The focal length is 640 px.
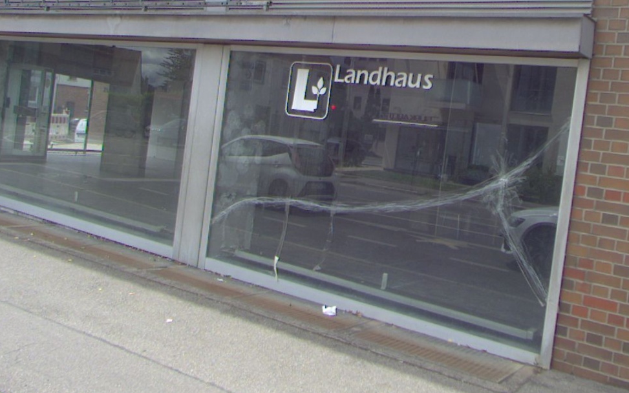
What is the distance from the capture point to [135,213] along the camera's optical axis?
9.40m

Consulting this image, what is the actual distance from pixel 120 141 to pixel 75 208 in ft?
21.4

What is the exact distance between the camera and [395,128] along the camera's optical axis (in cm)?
1877

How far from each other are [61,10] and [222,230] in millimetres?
3722

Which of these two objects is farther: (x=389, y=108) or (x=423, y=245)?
(x=389, y=108)

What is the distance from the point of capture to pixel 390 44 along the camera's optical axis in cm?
504

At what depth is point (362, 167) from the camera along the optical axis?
19149mm

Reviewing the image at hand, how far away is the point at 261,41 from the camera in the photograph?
231 inches

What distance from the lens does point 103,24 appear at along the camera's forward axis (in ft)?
23.8

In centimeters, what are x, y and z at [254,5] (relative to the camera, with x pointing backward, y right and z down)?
(-604, -57, -174)

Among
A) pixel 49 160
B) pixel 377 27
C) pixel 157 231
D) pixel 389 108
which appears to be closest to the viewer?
pixel 377 27

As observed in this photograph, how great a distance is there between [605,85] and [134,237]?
522cm

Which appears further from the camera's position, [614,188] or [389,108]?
[389,108]

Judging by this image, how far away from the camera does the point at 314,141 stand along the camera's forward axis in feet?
42.7

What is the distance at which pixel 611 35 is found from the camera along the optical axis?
434 centimetres

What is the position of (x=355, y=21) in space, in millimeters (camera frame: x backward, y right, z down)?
(-5196, 346, -1395)

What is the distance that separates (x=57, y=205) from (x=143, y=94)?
20.6 ft

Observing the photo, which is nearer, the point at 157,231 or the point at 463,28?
the point at 463,28

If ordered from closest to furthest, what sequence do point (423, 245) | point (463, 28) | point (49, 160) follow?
point (463, 28)
point (423, 245)
point (49, 160)

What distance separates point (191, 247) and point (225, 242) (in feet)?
1.13

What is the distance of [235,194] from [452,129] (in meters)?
5.11

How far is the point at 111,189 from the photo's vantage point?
11741 mm

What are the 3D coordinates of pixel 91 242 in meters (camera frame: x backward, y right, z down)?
(-7.63, -2.55, 0.50)
